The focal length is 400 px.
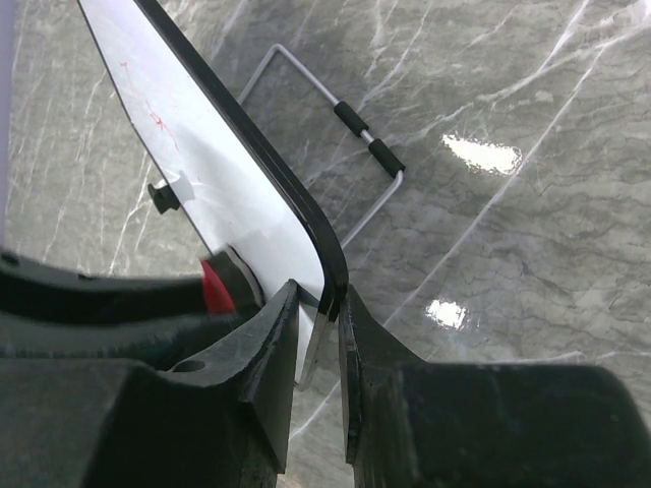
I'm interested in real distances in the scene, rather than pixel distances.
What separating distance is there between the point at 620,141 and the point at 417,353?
159 mm

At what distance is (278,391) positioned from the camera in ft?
0.280

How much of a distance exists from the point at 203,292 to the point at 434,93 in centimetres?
17.8

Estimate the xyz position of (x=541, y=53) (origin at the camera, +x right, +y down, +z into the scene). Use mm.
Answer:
(108, -98, 206)

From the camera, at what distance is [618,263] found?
19.3 cm

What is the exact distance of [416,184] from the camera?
9.74 inches

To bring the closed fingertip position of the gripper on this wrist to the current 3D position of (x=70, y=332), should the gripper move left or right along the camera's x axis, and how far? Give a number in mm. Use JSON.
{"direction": "left", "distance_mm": 103}

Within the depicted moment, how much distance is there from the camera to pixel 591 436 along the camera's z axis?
0.030 meters

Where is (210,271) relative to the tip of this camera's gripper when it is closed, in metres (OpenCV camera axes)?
(-0.059, -0.003, 0.059)

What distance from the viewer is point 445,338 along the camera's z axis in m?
0.243

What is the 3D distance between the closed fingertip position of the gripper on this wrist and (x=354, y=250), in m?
0.127

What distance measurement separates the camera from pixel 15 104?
1.883ft

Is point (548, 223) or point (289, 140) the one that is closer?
point (548, 223)

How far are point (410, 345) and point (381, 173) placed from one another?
0.368 feet

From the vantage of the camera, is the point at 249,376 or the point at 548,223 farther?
the point at 548,223

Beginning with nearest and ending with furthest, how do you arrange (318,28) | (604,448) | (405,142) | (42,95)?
(604,448) < (405,142) < (318,28) < (42,95)

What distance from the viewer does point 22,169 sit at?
574 millimetres

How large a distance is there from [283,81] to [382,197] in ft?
0.401

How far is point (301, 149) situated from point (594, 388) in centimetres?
27.7

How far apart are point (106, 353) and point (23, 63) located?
59.1 cm

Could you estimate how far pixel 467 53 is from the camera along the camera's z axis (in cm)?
22.6

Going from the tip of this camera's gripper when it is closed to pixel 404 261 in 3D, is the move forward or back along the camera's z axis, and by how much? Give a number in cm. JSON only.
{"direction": "forward", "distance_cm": 10.6}

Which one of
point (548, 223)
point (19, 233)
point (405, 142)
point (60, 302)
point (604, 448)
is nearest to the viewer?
point (604, 448)

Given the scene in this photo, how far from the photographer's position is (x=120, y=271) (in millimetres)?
443

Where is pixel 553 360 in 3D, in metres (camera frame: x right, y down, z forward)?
(0.117, 0.063, 0.211)

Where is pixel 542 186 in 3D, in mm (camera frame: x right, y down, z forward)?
(110, -29, 209)

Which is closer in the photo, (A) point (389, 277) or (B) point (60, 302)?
(B) point (60, 302)
